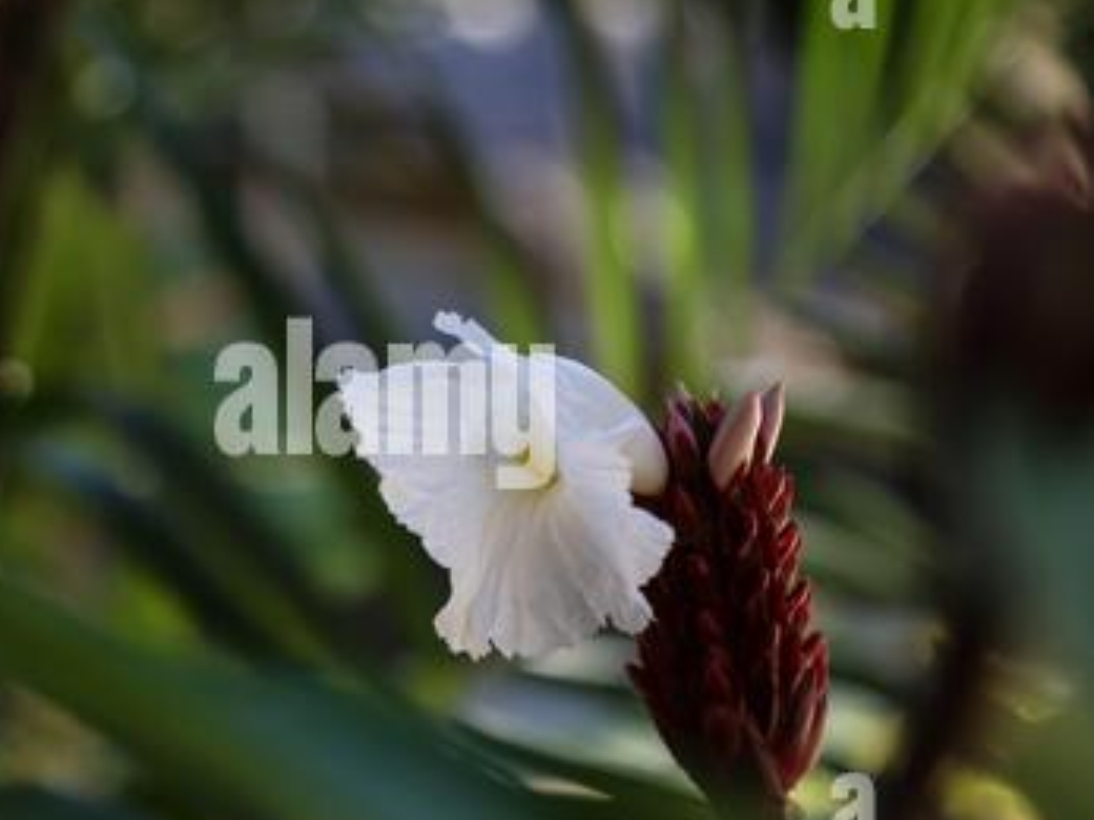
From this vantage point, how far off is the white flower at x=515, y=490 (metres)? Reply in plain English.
The camera is separated from the white flower at x=515, y=490 by 0.682m.

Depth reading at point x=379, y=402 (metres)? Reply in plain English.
From where the picture was taken, point x=379, y=402 is about 0.680m away.

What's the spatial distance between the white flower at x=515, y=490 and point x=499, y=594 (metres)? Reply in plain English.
Going straight from the white flower at x=515, y=490 to point x=499, y=594 covers 0.022m.

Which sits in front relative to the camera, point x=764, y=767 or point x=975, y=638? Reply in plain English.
In the comparison between point x=764, y=767 and point x=975, y=638, the closer to the camera is point x=975, y=638.

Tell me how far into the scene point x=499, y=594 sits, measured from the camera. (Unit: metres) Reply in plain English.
Point x=499, y=594 has a depth from the camera of 0.679m.

